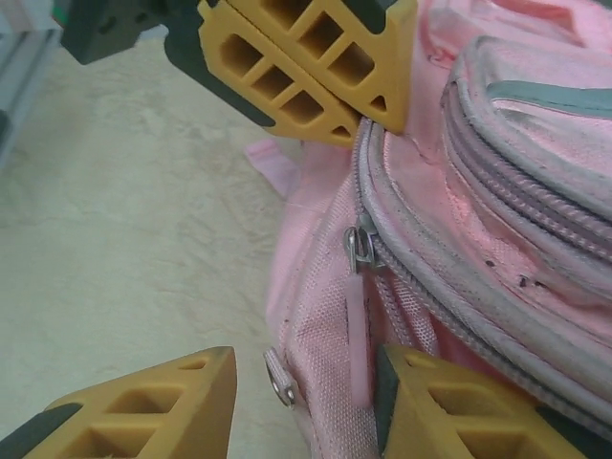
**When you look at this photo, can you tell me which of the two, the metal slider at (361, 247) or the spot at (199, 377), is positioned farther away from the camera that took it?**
the metal slider at (361, 247)

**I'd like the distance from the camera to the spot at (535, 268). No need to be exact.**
~8 centimetres

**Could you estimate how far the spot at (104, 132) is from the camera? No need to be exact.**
~31 centimetres

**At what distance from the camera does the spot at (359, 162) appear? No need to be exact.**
~11 centimetres

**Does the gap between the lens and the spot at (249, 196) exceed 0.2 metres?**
yes

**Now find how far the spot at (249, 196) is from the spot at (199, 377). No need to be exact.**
~19 centimetres

